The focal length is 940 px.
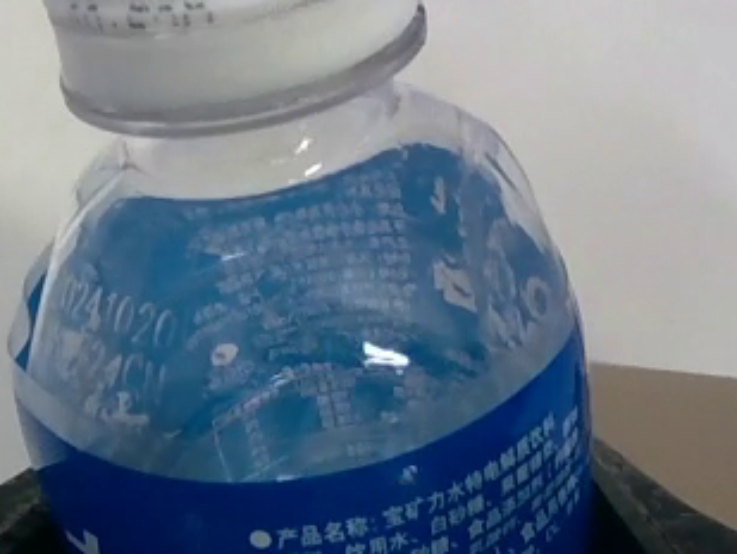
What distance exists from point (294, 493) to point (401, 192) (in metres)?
0.032

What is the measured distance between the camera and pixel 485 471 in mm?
90

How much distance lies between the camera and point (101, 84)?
0.087 m

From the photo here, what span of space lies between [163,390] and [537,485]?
0.130 feet

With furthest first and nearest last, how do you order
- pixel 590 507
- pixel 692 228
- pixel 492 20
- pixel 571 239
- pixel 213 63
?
pixel 692 228 > pixel 571 239 > pixel 492 20 > pixel 590 507 > pixel 213 63

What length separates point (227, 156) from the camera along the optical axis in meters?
0.090

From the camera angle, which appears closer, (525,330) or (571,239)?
(525,330)

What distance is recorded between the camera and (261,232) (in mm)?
90

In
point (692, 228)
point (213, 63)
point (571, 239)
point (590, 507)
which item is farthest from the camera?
point (692, 228)

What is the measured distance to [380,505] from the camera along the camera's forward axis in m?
0.085

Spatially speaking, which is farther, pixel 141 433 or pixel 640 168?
pixel 640 168

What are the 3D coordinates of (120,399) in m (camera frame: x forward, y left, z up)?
(0.088, 0.023, -0.012)

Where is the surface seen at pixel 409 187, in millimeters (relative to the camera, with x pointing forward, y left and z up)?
(95, -4, 9)

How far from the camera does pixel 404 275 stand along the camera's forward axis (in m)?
0.091

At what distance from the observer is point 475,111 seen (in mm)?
443

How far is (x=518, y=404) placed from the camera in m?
0.091

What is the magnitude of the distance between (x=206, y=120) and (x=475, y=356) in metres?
0.033

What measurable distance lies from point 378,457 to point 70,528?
0.115 ft

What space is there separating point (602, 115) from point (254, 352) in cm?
44.2

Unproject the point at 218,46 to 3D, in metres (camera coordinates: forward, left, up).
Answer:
(0.083, 0.013, 0.020)

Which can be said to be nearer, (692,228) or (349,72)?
(349,72)

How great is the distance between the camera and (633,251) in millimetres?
520
